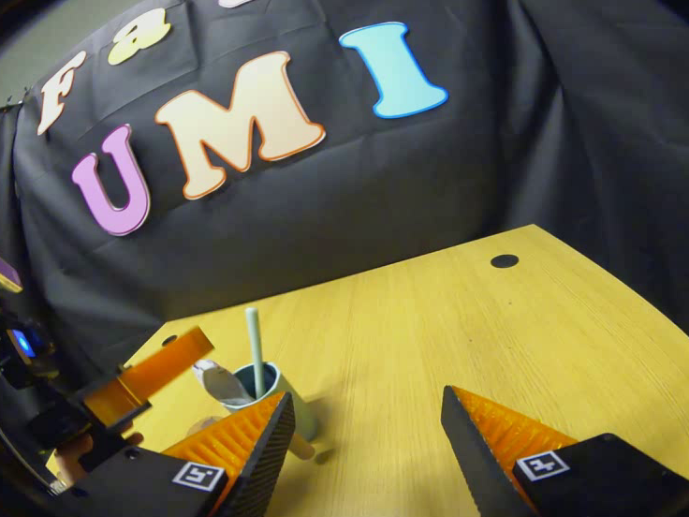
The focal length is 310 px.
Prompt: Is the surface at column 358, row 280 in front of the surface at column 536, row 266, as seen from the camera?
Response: No.

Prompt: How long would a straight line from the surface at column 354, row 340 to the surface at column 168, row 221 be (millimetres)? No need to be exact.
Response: 630 mm.

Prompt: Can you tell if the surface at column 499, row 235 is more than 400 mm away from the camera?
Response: Yes.

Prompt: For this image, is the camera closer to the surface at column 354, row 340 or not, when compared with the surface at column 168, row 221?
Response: Yes.

